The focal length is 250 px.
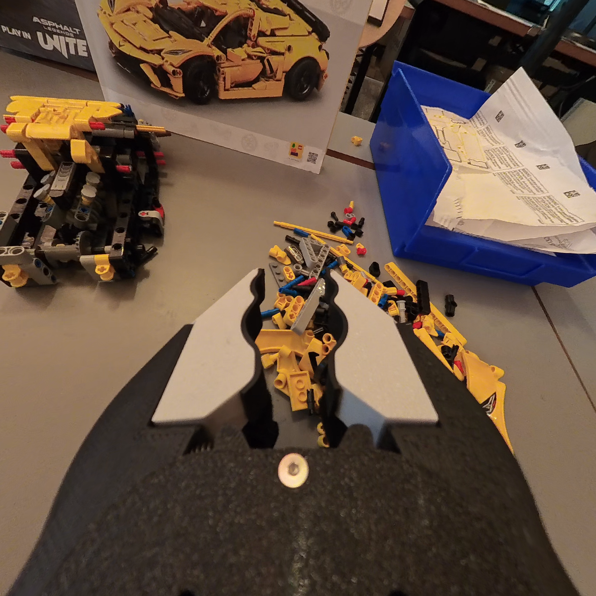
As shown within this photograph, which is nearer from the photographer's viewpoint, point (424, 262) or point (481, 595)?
point (481, 595)

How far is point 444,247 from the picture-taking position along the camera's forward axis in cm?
23.9

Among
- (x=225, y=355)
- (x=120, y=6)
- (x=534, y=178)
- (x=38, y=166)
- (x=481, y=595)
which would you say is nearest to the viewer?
(x=481, y=595)

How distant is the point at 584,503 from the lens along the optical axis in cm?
17.8

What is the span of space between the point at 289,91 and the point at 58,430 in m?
0.352

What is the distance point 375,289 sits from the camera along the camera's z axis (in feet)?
0.691

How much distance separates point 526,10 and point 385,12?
4.017 meters

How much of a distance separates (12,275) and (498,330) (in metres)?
0.394

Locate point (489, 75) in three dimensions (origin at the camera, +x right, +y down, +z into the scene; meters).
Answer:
(1.216, -1.411, 1.587)

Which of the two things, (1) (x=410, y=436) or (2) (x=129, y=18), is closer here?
(1) (x=410, y=436)

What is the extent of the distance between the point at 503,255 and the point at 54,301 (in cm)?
37.5

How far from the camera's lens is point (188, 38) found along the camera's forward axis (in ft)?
0.810

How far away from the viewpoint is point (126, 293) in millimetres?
186

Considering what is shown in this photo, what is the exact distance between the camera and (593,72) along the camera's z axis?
1.193m

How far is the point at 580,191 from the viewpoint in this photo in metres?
0.261

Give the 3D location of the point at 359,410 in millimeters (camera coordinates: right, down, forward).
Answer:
(16, 30, 67)

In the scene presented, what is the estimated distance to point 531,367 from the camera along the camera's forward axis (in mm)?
236

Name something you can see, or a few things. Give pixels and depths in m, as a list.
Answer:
- blue bin [416, 200]: 0.240 m
- yellow car [219, 71]: 0.265 m
